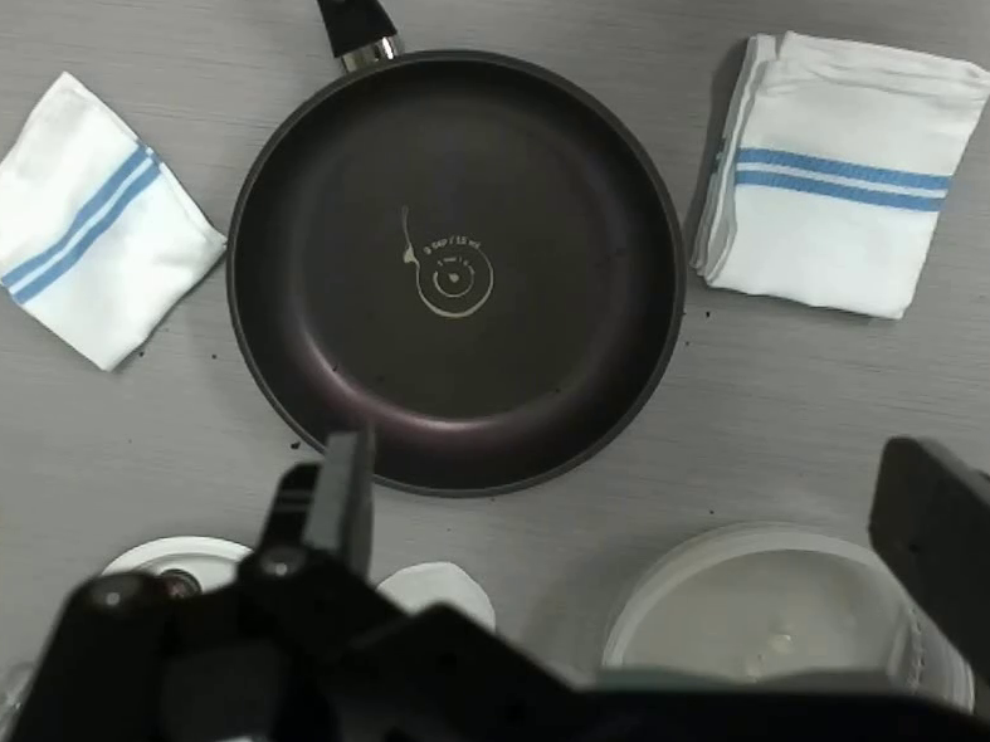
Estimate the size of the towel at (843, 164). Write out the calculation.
True size ≈ 17.0 cm
Opposite edges: (809, 304), (874, 45)
Apparent size = sqrt((874 - 809)^2 + (304 - 45)^2) = 267 px
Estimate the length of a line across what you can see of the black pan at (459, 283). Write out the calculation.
True size ≈ 29.0 cm
Opposite edges: (247, 179), (680, 256)
Apparent size = sqrt((680 - 247)^2 + (256 - 179)^2) = 440 px
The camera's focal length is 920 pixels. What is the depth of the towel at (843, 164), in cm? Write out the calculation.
Depth = focal length * true size / apparent size = 920 * 17.0 / 267 = 58.6 cm
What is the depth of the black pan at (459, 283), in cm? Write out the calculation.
Depth = focal length * true size / apparent size = 920 * 29.0 / 440 = 60.6 cm
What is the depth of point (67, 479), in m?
0.769
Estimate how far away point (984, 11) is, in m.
0.594
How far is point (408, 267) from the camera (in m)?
0.671
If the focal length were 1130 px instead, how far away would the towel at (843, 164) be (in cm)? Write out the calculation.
Depth = focal length * true size / apparent size = 1130 * 17.0 / 267 = 71.9 cm
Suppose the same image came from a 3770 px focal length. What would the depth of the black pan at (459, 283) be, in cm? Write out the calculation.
Depth = focal length * true size / apparent size = 3770 * 29.0 / 440 = 248.5 cm
